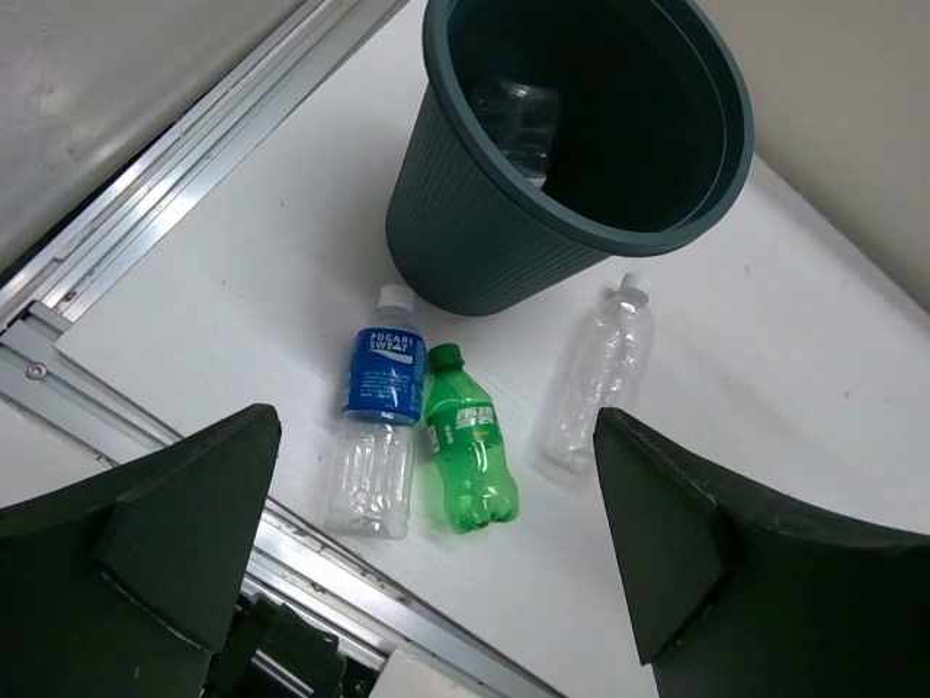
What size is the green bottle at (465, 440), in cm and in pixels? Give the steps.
Real size ≈ 15.7 cm
Edges: (440, 345), (487, 522)
Size in pixels = √((487 − 440)² + (522 − 345)²) = 183 px
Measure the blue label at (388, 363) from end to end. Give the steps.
Real size ≈ 6.8 cm
Edges: (381, 411), (394, 329)
Size in pixels = √((394 − 381)² + (411 − 329)²) = 83 px
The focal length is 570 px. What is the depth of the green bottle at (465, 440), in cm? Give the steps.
Depth = focal length × real size ÷ size in pixels = 570 × 15.7 ÷ 183 = 48.9 cm
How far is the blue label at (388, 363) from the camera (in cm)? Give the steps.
Depth = focal length × real size ÷ size in pixels = 570 × 6.8 ÷ 83 = 46.7 cm
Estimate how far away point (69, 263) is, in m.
0.46
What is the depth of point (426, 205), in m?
0.41
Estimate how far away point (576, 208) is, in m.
0.53
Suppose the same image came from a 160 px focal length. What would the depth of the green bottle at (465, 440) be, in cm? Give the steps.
Depth = focal length × real size ÷ size in pixels = 160 × 15.7 ÷ 183 = 13.7 cm
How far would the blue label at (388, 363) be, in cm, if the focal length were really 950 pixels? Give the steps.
Depth = focal length × real size ÷ size in pixels = 950 × 6.8 ÷ 83 = 77.8 cm
